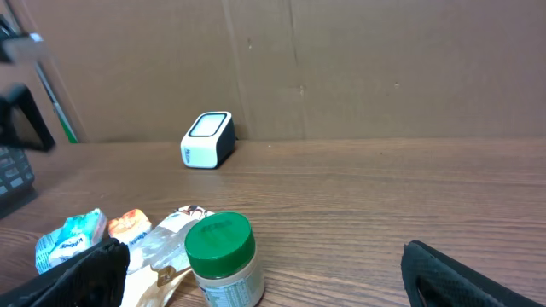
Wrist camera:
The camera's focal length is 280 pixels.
* **the jar @ column 221, row 255 depth (from camera):** 24.2 centimeters.
* **camera range to the cardboard wall @ column 342, row 69:** 55.9 centimeters.
* **nearer item, the surface at column 522, row 280 vs the surface at column 45, row 290:** The surface at column 45, row 290.
